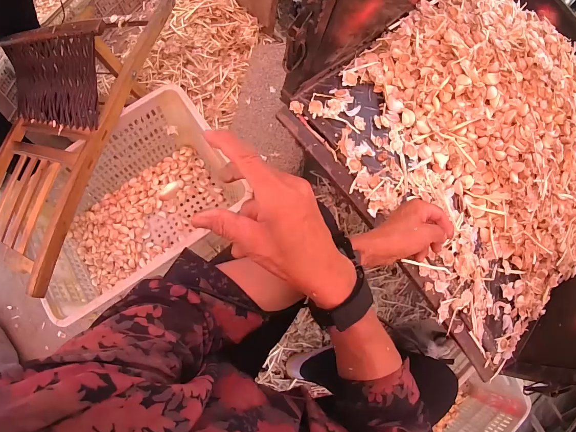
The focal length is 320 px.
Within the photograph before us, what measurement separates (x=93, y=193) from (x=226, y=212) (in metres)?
0.646

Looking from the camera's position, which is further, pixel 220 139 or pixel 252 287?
pixel 252 287

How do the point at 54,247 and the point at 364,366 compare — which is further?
the point at 54,247

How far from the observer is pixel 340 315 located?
0.242 m

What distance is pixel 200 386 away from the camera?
0.580ft

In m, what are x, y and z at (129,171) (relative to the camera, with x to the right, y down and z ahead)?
(-0.411, -0.111, 0.745)

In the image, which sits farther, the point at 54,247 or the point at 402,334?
the point at 402,334

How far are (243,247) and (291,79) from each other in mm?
294

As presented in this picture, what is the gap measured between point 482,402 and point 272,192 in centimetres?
97.6

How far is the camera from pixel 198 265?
320 mm

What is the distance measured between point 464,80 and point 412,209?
0.272 metres

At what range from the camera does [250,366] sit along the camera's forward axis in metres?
0.402

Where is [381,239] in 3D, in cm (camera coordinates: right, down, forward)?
(10.6, 2.7, 34.6)

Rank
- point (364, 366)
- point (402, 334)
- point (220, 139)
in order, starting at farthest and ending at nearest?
point (402, 334) → point (364, 366) → point (220, 139)

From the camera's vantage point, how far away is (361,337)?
26.8 centimetres

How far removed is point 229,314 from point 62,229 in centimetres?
38.4

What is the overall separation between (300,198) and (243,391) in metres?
0.174

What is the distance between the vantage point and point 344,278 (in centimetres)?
24.7

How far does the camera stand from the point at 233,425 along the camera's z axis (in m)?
0.181

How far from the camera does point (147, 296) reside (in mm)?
254

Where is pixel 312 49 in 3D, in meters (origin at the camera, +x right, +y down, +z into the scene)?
(0.036, -0.215, 0.370)

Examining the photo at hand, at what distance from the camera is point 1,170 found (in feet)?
1.554

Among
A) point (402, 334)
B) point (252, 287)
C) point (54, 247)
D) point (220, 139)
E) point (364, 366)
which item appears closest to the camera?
point (220, 139)
